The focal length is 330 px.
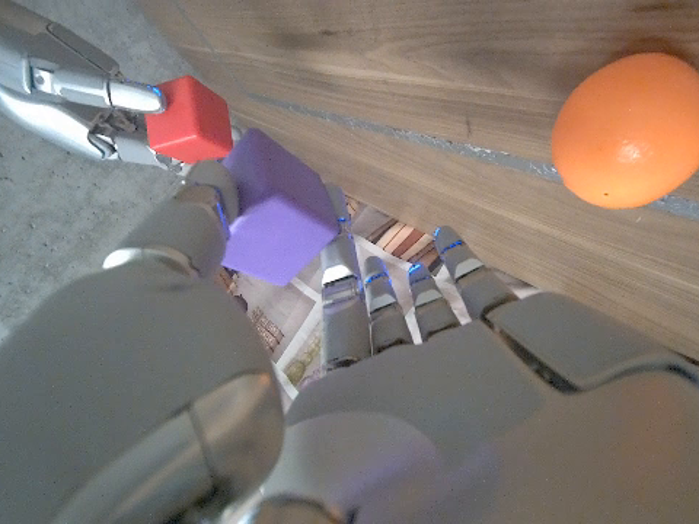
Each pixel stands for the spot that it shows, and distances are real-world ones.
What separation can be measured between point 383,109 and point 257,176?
0.305 metres

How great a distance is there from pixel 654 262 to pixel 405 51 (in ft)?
0.951

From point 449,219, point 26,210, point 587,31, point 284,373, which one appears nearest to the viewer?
point 587,31

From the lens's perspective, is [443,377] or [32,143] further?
[32,143]

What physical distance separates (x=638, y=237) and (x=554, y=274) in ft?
0.507

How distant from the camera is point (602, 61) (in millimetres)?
185

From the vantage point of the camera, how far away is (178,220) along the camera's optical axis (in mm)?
86

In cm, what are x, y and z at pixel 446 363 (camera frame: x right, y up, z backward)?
(2.1, -2.0, -6.7)

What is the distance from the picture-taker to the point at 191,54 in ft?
2.375

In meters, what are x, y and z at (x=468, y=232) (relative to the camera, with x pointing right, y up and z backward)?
(0.187, 0.042, -0.494)

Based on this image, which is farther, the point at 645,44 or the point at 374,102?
the point at 374,102

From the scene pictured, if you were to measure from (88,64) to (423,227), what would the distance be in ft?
1.626

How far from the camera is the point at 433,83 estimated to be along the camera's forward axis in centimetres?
29.8

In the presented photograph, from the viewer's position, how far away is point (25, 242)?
75.1 cm

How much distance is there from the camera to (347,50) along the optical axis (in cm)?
34.9

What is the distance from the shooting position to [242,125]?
0.925m

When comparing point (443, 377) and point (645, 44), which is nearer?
point (443, 377)

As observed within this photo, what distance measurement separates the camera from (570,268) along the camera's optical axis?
379 millimetres

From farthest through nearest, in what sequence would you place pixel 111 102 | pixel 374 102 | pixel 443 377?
pixel 374 102
pixel 111 102
pixel 443 377

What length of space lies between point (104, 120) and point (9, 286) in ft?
2.338

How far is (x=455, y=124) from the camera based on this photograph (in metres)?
0.321

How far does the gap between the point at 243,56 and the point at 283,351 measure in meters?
0.500

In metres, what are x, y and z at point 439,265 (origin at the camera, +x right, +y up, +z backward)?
(0.169, -0.007, -0.595)
